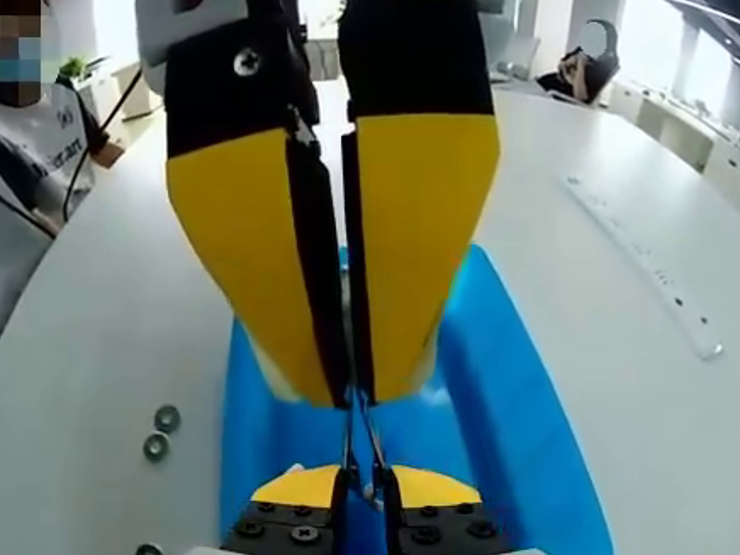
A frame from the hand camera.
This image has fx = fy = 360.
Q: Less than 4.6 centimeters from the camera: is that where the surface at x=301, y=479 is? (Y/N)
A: N
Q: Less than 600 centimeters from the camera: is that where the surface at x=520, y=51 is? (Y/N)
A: Y
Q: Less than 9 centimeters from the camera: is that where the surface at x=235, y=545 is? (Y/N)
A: Y
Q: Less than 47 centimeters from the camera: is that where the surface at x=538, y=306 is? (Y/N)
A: Y
